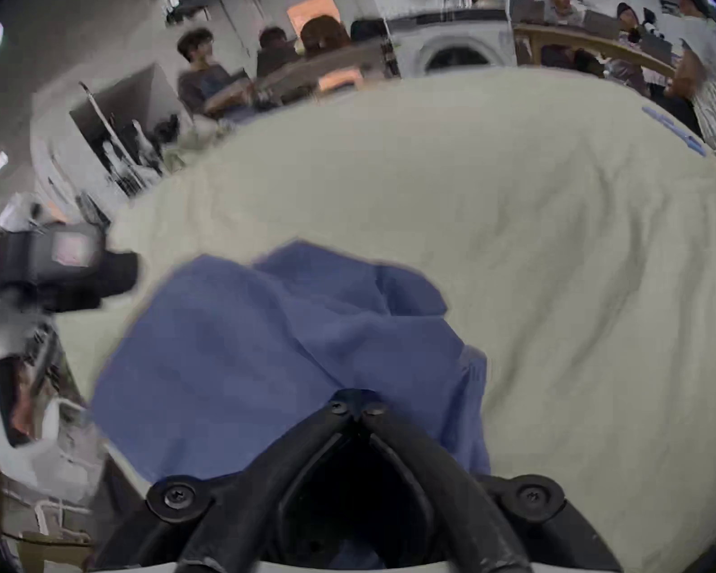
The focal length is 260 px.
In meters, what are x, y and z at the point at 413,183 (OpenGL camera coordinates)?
(0.051, 0.095, -0.220)

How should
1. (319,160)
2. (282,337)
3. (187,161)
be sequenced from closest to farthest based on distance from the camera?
(282,337)
(319,160)
(187,161)

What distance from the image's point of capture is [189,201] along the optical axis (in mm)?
412

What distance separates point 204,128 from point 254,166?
630mm

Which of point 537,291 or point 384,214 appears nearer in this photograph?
point 537,291

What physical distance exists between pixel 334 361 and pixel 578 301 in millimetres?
141

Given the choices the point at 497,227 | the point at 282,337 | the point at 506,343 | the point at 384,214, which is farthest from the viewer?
the point at 384,214

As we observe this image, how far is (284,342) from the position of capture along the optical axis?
137 mm

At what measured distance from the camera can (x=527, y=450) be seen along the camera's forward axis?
87 millimetres

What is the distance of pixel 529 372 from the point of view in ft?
0.349

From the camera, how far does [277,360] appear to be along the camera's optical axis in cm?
13.2

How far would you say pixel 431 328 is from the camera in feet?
0.410

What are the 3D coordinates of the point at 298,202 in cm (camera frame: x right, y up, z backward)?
(-6.3, 8.9, -25.8)

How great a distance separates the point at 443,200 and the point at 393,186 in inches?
2.14

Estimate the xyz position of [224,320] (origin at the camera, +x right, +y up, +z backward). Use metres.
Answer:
(-0.088, -0.023, -0.154)

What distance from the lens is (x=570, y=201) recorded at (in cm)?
15.2

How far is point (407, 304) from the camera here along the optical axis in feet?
0.453

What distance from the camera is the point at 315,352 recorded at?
127 millimetres

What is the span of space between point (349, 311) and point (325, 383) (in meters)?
0.041

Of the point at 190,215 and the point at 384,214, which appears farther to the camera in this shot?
the point at 190,215

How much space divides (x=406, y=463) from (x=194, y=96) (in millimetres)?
1969

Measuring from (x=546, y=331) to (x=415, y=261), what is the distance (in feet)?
0.300

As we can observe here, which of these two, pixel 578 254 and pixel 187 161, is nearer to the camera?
pixel 578 254
